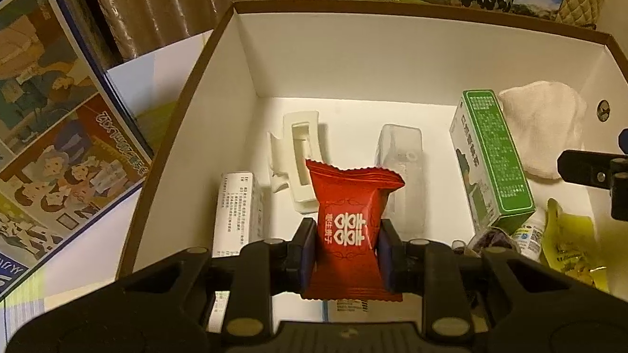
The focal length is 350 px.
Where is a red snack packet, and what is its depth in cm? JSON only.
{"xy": [352, 198], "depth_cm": 14.6}
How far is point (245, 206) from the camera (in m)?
0.241
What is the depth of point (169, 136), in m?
0.190
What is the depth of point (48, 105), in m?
0.175
